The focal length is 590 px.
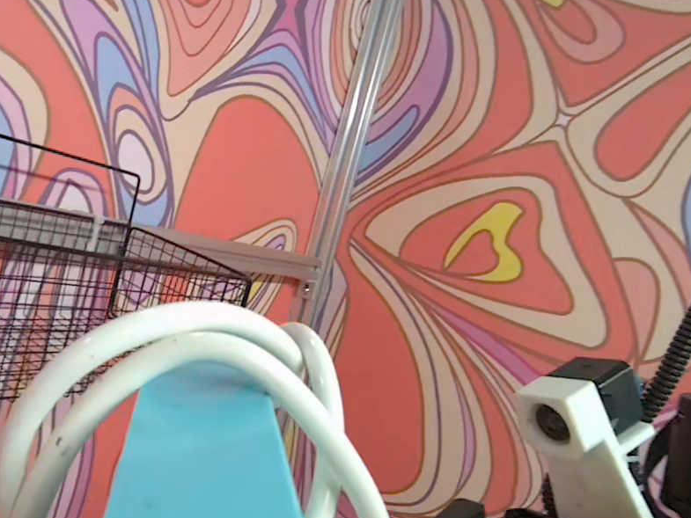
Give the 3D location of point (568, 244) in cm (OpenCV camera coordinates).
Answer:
(24.8, -1.0, 79.7)

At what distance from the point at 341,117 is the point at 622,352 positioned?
45.7cm

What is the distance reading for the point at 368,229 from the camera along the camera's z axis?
912mm

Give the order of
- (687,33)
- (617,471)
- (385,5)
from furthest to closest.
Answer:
(385,5) → (687,33) → (617,471)

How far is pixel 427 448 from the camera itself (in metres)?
0.837

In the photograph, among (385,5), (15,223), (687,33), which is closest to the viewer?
(15,223)

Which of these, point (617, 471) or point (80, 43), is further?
point (80, 43)

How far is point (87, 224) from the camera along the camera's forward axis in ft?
1.636

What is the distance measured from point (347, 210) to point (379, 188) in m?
0.056

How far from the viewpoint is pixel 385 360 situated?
87.7 cm

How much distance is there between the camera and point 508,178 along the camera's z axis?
0.835 m

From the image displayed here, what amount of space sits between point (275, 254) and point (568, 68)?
0.401 metres

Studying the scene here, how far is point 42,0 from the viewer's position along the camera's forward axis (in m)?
0.471

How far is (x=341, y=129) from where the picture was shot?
0.918 m

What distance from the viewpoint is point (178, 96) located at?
0.632 metres

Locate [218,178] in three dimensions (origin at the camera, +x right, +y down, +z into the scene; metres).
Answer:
(-0.156, -0.092, 0.713)

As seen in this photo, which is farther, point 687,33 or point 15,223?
point 687,33

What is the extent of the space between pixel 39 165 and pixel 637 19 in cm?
67.4

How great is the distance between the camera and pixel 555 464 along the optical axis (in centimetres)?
33.6

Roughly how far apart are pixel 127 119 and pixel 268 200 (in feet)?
0.883

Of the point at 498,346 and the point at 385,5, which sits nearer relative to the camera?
the point at 498,346

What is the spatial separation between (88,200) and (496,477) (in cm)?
59.3

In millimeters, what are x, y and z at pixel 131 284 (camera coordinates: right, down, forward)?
(-225, 24, 589)
